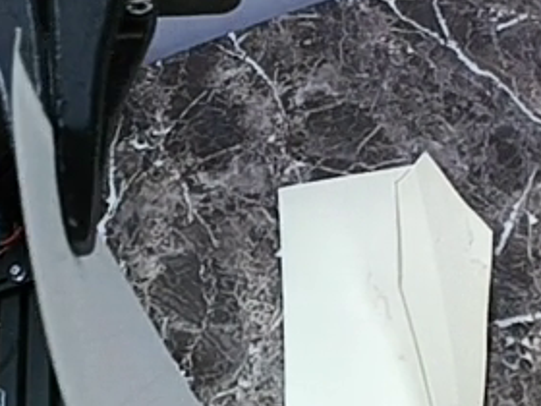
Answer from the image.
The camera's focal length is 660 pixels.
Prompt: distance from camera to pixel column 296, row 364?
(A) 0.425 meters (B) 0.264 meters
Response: A

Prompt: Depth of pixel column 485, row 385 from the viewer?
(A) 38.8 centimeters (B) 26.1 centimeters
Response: A

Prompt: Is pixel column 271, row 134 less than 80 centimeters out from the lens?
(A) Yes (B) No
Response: A

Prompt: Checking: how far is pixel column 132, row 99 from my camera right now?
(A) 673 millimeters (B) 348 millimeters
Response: A

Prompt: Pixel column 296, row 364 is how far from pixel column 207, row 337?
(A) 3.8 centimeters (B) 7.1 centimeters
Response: B

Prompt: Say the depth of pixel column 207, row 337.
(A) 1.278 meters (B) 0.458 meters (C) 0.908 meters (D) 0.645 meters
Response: B

